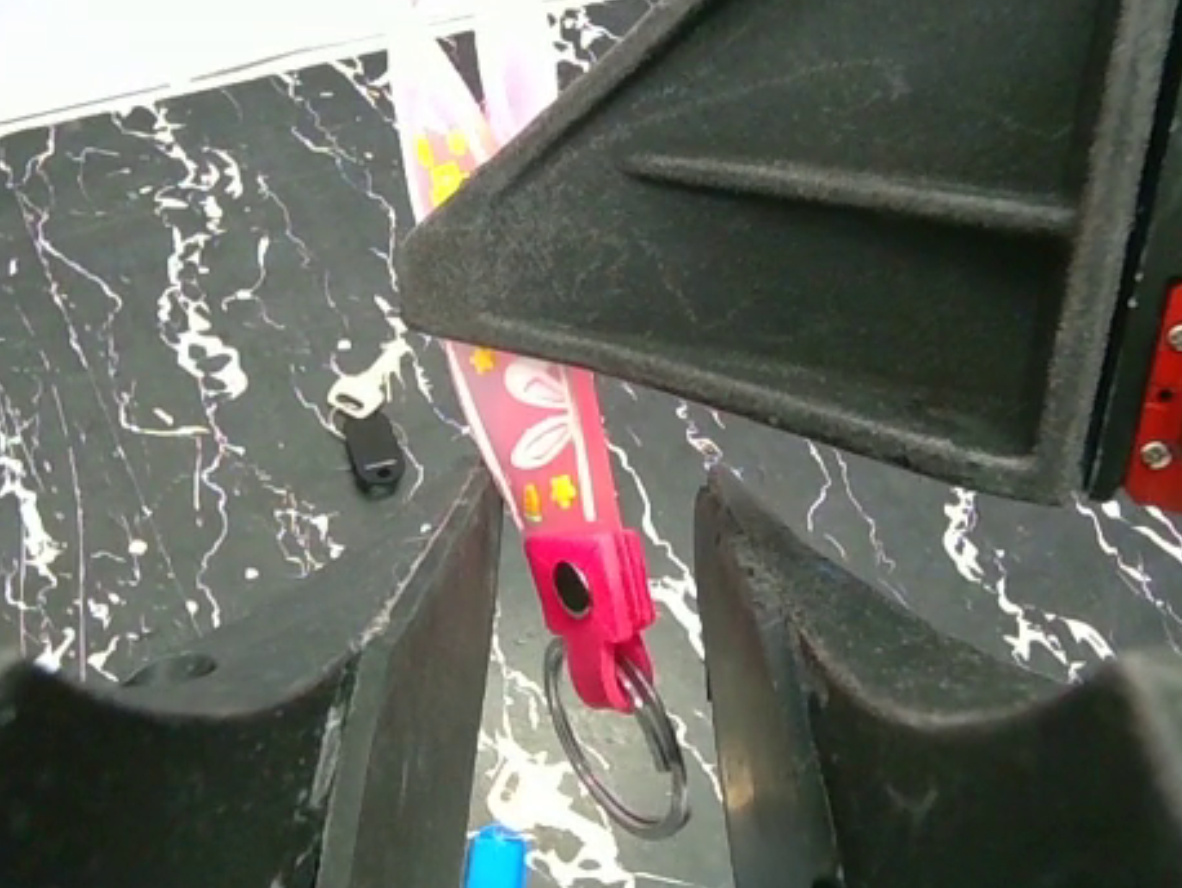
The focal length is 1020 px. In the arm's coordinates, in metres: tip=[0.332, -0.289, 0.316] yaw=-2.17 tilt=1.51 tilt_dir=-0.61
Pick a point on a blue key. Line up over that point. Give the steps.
Blue key: at (496, 873)
Spot straight below the gripper: (593, 486)
Gap right in the image ≈ 0.032 m (measured in the arm's xy plane; from this camera angle, the point appears left of the landing spot)
Gap up in the image ≈ -0.003 m
Image right, in the arm's axes = (cos(yaw), sin(yaw)) = (cos(-2.17), sin(-2.17)) = (-0.564, -0.826)
Image up, in the arm's axes = (-sin(yaw), cos(yaw)) = (0.826, -0.564)
Move = gap right × image right + gap up × image up = 0.032 × (-0.564, -0.826) + (-0.003) × (0.826, -0.564) = (-0.021, -0.025) m
Goal = tip + move = (0.332, -0.289) + (-0.021, -0.025) = (0.311, -0.314) m
Distance to move = √((-0.021)² + (-0.025)²) = 0.033 m
Lined up already (within 0.02 m)? 0.033 ≥ 0.02, so no
